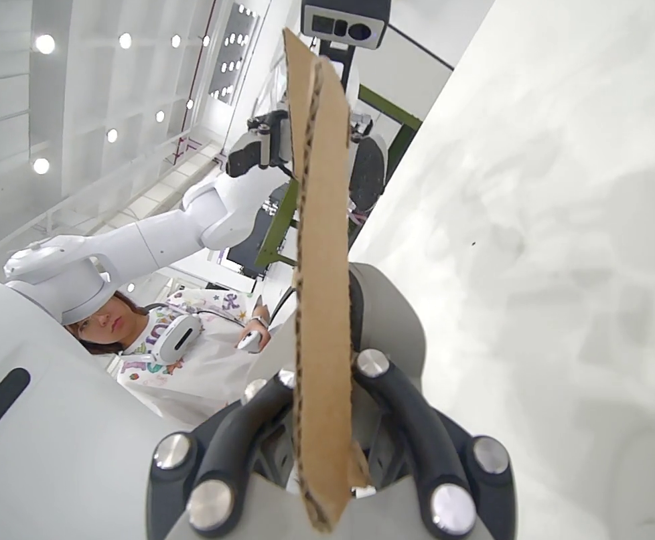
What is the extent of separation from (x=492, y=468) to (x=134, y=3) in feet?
20.982

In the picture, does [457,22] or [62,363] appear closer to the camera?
[62,363]

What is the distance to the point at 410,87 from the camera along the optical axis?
4.526ft

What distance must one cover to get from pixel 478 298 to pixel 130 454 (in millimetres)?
462

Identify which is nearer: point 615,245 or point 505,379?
point 615,245

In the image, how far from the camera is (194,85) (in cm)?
647.0

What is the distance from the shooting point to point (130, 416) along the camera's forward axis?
1.404 feet

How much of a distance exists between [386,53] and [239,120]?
238.96 inches

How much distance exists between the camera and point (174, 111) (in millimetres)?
6461

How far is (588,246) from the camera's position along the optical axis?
8.17 inches

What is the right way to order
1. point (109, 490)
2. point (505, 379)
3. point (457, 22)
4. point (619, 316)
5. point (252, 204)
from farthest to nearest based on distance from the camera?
1. point (457, 22)
2. point (252, 204)
3. point (109, 490)
4. point (505, 379)
5. point (619, 316)

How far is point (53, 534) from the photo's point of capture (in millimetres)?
319

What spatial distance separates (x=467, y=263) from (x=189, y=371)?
2.668 ft

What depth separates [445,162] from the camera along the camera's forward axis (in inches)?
18.17

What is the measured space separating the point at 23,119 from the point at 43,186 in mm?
898

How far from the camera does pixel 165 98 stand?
19.722 ft

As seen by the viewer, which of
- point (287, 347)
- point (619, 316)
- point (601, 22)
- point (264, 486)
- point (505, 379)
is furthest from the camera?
point (601, 22)

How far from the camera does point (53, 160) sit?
14.753 feet

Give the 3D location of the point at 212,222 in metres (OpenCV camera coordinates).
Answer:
(-0.194, -0.080, 0.551)

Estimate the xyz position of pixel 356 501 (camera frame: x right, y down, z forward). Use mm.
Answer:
(5, 45, 58)

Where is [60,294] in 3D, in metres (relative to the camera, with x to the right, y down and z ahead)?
(-0.412, 0.037, 0.495)

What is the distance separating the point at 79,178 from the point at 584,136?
6.350 m

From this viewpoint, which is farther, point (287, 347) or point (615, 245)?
point (615, 245)
